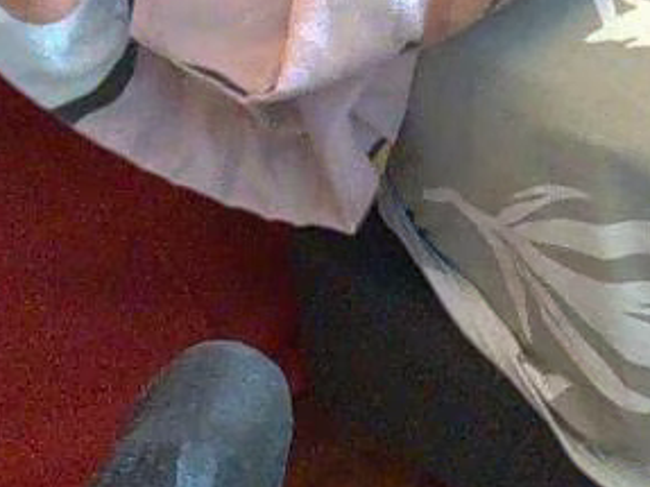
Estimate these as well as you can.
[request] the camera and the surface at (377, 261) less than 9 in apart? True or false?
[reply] false
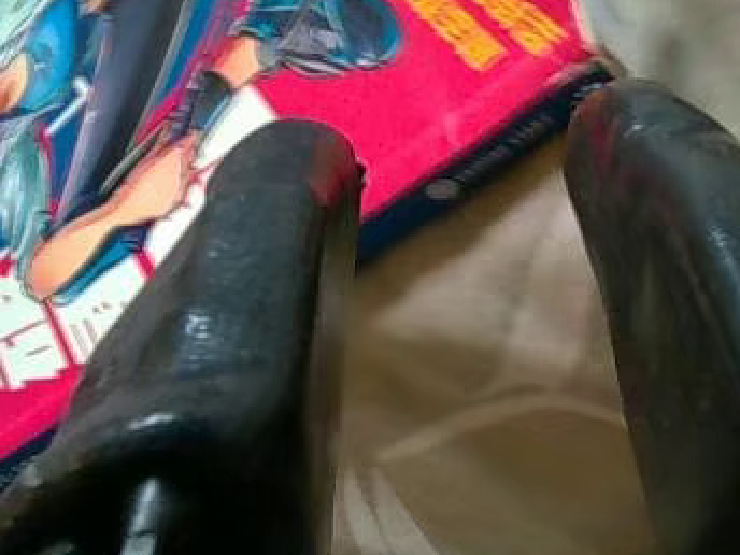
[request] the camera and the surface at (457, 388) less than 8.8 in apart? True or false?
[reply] true
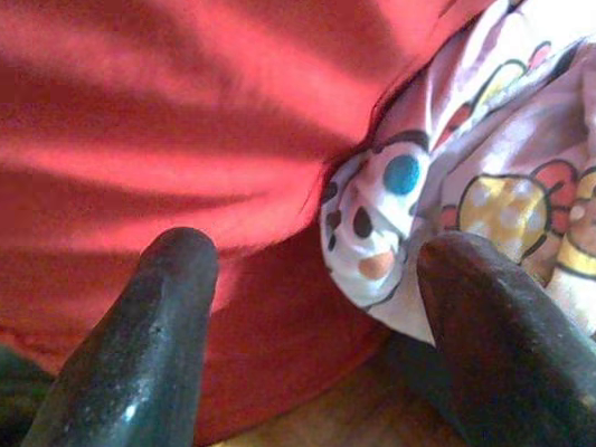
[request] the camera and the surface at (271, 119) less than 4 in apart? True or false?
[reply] false
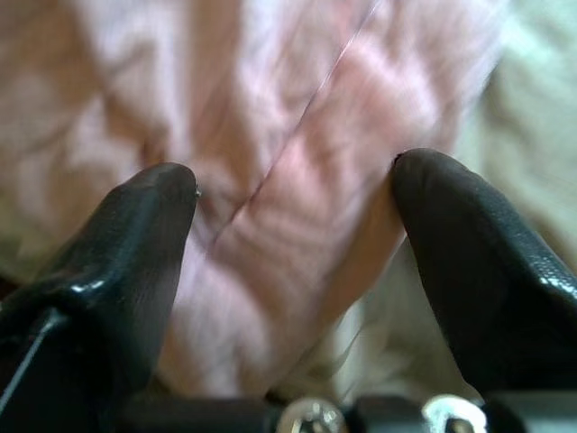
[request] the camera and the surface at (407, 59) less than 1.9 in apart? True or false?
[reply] false
